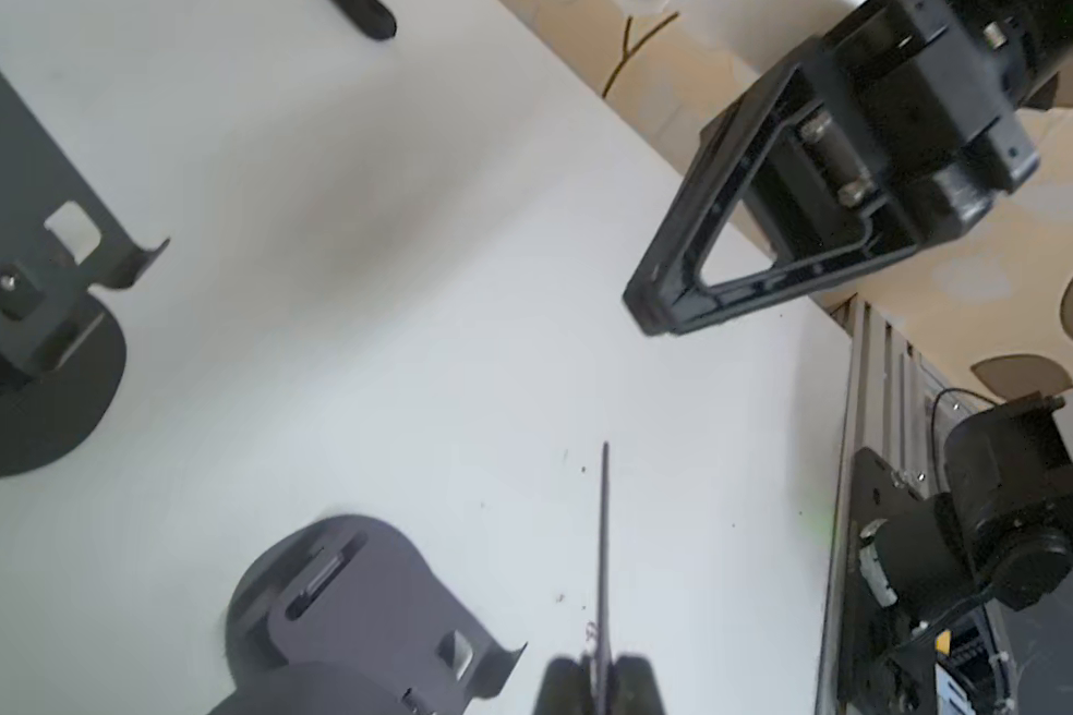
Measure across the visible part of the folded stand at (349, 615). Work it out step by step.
Actual size ≈ 10.7 cm
Endpoints: (243, 577), (510, 674)
Size in the image = √((510 − 243)² + (674 − 577)²) = 284 px
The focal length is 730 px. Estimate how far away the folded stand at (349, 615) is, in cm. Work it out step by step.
Depth = focal length × actual size ÷ size in the image = 730 × 10.7 ÷ 284 = 27.5 cm
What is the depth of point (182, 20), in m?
0.412
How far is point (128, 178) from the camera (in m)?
0.336
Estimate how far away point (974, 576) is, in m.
0.422
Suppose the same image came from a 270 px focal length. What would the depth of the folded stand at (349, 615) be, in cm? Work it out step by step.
Depth = focal length × actual size ÷ size in the image = 270 × 10.7 ÷ 284 = 10.2 cm
